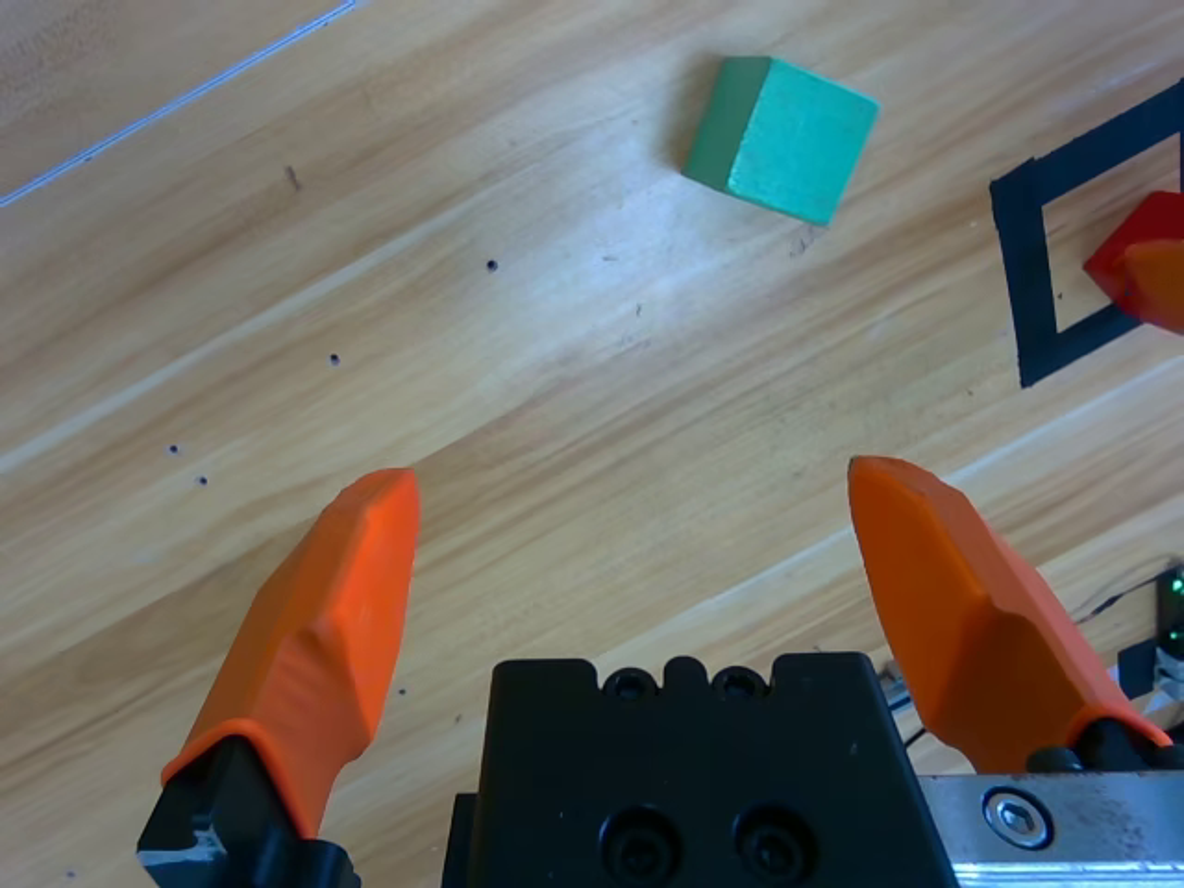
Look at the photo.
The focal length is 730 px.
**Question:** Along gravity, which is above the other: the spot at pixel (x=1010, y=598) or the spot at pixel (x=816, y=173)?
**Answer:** It's the spot at pixel (x=1010, y=598).

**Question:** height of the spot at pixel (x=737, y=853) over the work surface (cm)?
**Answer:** It's 22.9 cm up.

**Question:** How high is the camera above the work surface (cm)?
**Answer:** It's 26.5 cm up.

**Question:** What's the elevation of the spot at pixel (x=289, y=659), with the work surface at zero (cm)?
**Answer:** Its height is 19.0 cm.

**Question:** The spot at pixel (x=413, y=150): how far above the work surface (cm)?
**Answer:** It's 0.0 cm up.

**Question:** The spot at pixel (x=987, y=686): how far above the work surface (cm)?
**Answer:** It's 20.4 cm up.

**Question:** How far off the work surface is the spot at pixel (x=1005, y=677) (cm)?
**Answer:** Its height is 20.6 cm.

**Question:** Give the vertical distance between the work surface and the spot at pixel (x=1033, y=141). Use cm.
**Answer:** Its height is 0.0 cm.

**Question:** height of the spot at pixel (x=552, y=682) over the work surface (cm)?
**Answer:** It's 20.6 cm up.

